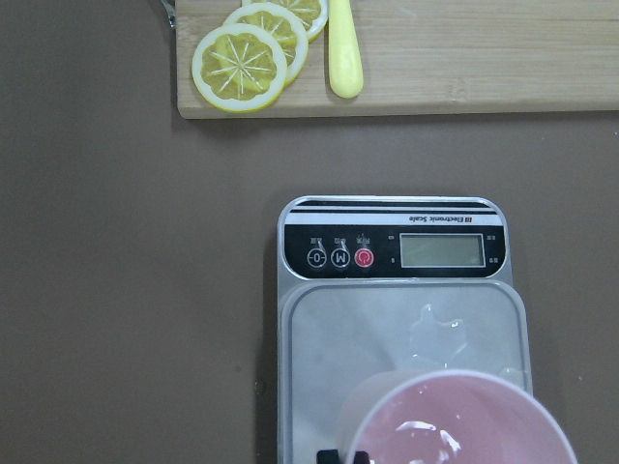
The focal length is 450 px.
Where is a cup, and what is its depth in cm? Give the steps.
Position in the image: (455, 425)
Edges: (340, 417), (551, 417)
Span in the image = 551 − 340 = 211 px
True span ≈ 9.4 cm
Depth = focal length × true span / span in the image = 450 × 9.4 / 211 = 20.0 cm
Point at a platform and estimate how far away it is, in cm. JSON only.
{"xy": [440, 333], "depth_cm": 25.8}
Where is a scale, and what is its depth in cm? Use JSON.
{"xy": [387, 320], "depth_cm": 25.6}
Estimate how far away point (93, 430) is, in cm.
26.2
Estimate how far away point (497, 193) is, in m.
0.315
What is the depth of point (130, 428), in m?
0.265
